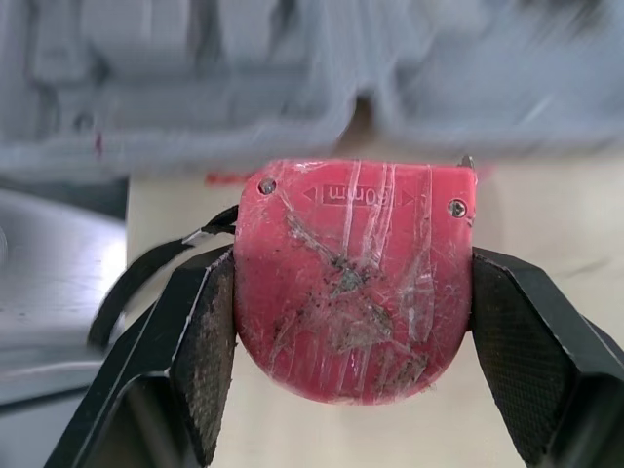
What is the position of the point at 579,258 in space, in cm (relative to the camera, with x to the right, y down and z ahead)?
(8.2, 0.8, 11.6)

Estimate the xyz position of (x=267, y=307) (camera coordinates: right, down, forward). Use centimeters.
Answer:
(-1.0, 1.7, 8.8)

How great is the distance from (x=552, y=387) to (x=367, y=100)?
0.325ft

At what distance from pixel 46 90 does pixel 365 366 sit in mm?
129

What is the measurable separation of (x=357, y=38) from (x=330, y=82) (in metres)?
0.016

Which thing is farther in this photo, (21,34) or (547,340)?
(21,34)

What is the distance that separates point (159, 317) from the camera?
0.209ft

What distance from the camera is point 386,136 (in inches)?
4.66

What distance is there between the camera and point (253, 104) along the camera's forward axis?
0.121m

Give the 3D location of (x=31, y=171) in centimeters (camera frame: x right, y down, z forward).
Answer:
(-8.8, -2.0, 11.9)

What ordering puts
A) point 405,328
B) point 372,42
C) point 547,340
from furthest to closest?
point 372,42 → point 405,328 → point 547,340

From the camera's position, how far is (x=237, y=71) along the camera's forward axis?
0.407 ft

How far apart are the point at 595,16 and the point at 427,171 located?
101 mm

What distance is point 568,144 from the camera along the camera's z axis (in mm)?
119

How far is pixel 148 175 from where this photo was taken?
12.1 centimetres

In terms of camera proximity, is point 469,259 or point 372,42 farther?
point 372,42

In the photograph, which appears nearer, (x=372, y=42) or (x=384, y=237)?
(x=384, y=237)

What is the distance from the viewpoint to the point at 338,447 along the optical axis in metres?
0.097

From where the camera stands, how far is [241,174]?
124 mm

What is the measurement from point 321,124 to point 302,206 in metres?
0.039

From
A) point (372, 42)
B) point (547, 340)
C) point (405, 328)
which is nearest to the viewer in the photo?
point (547, 340)

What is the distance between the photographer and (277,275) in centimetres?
8.8
